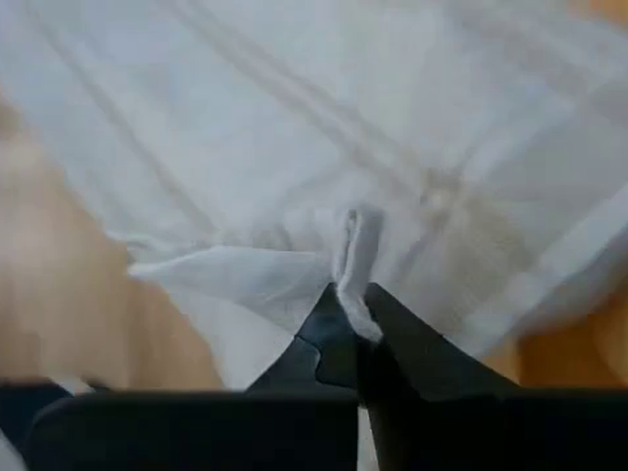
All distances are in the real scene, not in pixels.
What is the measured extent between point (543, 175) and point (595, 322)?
7.1 cm

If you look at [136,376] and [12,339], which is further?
[12,339]

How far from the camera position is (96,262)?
1.228ft

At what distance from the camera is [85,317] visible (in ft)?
1.246

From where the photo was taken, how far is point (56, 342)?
1.322ft

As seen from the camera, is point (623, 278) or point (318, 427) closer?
point (318, 427)

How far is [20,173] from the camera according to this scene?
1.498ft

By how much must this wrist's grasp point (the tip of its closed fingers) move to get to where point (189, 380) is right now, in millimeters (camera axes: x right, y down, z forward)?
(-104, 90, 203)

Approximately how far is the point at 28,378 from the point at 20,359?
0.080 ft

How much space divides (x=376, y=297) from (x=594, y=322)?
151 mm

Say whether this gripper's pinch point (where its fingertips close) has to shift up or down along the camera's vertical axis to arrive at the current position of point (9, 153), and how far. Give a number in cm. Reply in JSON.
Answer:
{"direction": "up", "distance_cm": 11.1}

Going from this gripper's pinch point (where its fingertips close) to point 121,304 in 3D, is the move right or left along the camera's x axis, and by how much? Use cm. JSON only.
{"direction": "left", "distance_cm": 17.5}

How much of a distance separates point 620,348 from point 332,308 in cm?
16.4

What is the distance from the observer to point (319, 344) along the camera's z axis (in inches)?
2.74

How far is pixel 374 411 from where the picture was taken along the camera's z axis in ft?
0.272

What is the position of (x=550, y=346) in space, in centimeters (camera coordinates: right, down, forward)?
(11.1, 5.2, 19.6)

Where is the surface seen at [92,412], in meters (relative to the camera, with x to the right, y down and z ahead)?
(-0.017, 0.014, 0.032)

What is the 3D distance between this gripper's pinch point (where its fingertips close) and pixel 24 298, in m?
0.459

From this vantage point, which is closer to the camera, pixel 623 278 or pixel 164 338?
pixel 623 278

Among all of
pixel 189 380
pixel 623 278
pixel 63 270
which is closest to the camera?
pixel 623 278

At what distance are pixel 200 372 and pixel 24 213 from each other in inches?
11.70

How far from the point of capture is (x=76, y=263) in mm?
390

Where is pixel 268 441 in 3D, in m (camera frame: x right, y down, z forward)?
(-0.004, 0.016, 0.033)

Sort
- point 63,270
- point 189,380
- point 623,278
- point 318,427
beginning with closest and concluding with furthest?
1. point 318,427
2. point 623,278
3. point 189,380
4. point 63,270

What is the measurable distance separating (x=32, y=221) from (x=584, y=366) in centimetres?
49.5

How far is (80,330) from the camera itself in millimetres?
384

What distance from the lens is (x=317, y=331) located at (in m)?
0.075
